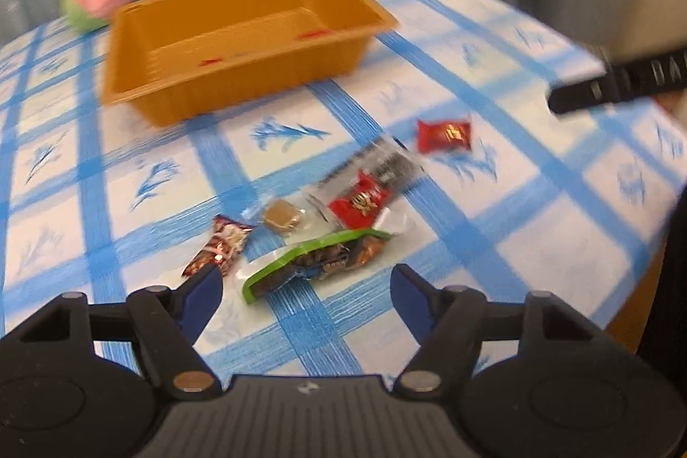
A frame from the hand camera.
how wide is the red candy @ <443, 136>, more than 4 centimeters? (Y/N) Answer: N.
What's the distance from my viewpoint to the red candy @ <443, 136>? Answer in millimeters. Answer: Maybe 297 millimeters.
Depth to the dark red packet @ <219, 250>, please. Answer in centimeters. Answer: 24.3 centimeters from the camera.
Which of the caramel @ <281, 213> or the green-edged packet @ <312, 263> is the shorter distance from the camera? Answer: Looks like the green-edged packet.
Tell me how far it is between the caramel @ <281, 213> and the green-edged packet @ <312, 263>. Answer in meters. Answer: Estimated: 0.052 meters.
